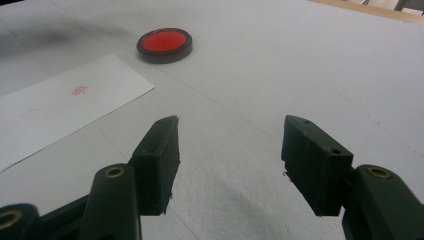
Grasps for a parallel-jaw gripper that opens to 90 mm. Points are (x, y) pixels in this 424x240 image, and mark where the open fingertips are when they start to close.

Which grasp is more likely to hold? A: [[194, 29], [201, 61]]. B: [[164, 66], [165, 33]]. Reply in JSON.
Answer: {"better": "B", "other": "slips"}

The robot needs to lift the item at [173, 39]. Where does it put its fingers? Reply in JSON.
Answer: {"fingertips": [[129, 54], [200, 42]]}

